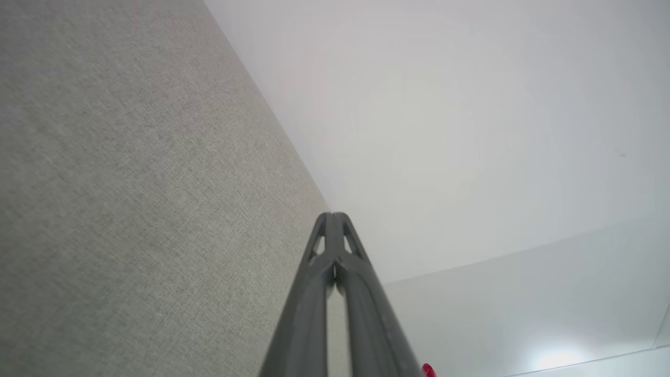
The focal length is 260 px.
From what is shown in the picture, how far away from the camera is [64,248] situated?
0.382 feet

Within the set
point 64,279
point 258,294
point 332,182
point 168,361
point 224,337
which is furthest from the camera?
point 332,182

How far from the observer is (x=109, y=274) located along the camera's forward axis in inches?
5.12

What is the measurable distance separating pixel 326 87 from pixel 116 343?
499 millimetres

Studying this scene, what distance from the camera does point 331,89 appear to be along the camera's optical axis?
20.87 inches

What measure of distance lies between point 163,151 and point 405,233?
66.6 centimetres

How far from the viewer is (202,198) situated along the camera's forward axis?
20.0 cm

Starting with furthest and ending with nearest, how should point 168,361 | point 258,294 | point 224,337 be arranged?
point 258,294 > point 224,337 > point 168,361

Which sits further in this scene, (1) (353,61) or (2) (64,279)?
(1) (353,61)

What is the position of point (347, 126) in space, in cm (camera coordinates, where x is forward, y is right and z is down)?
(57.2, 3.2, -12.1)

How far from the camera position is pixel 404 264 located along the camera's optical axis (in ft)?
2.645

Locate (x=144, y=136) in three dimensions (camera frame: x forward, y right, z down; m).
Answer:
(0.174, -0.131, -0.031)

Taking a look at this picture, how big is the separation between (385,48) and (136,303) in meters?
0.507

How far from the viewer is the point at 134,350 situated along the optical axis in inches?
5.09

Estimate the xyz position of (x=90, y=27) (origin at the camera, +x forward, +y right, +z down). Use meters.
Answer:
(0.167, -0.167, -0.107)

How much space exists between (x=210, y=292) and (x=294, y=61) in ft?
1.483

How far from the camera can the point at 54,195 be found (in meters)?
0.119

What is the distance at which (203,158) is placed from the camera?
21.9cm

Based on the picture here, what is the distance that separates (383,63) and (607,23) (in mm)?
360

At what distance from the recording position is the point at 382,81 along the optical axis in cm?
51.2

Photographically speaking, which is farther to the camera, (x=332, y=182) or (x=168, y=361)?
(x=332, y=182)

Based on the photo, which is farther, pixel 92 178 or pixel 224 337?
pixel 224 337

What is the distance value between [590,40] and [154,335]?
0.660 meters
